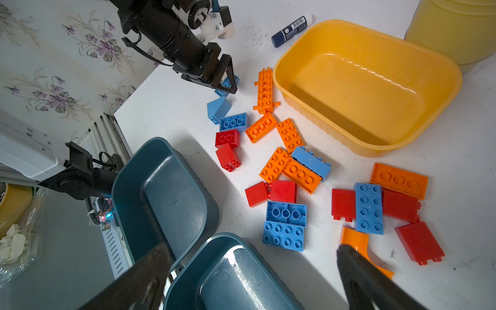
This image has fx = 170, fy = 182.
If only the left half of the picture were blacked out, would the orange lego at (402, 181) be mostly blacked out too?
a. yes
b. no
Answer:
b.
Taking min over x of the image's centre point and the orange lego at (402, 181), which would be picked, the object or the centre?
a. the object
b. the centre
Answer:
b.
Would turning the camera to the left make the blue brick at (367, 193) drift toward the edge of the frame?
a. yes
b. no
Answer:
a.
